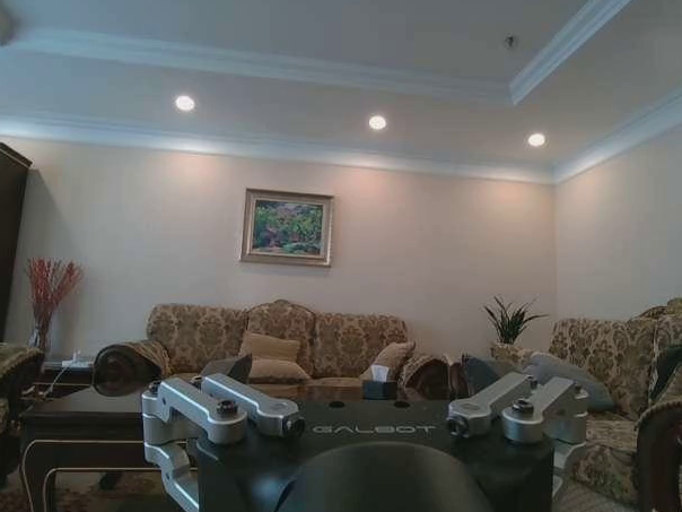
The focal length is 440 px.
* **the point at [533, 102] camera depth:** 327 cm.
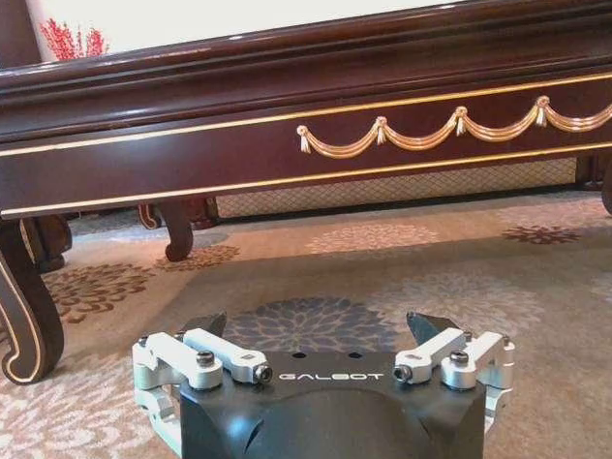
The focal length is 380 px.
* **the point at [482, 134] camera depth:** 55 cm.
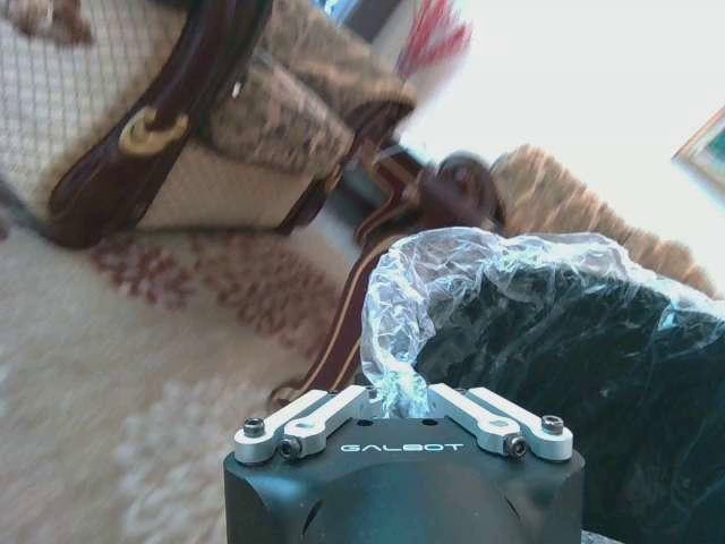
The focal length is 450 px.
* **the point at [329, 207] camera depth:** 240 cm.
